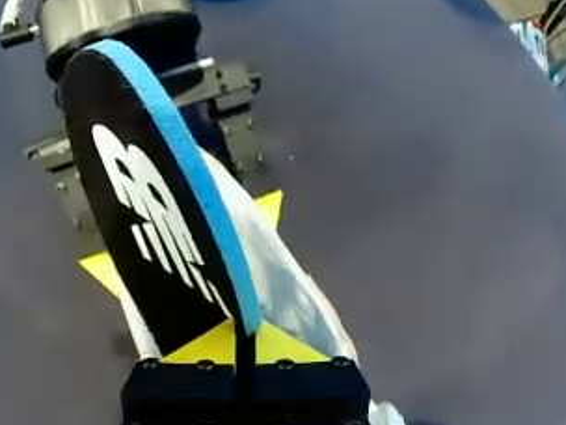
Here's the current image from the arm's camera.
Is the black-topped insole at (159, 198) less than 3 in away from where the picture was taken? No
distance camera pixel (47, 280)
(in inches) About 9.3 in
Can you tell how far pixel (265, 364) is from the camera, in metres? About 0.093 m
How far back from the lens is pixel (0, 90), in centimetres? About 26.7 cm
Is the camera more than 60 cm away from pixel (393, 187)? No
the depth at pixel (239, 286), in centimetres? About 9.8 cm
